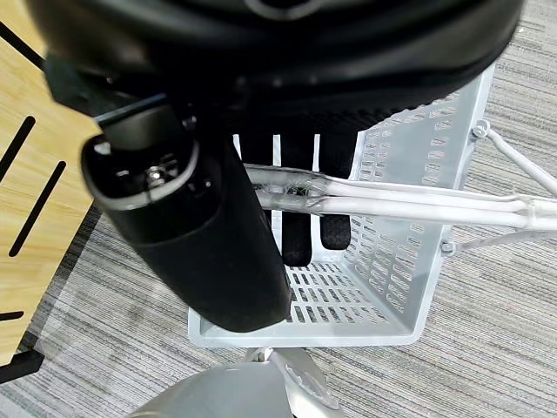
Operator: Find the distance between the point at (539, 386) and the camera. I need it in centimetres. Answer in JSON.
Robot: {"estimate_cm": 50.7}
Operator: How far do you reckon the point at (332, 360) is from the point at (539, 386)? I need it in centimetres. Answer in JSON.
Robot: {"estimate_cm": 40.7}
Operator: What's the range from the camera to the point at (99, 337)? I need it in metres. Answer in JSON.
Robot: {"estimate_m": 0.615}
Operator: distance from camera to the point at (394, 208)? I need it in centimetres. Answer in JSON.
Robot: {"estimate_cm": 10.6}
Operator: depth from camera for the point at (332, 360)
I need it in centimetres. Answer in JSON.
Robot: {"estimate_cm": 56.0}
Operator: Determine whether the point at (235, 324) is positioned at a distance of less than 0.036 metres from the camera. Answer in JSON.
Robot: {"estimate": false}
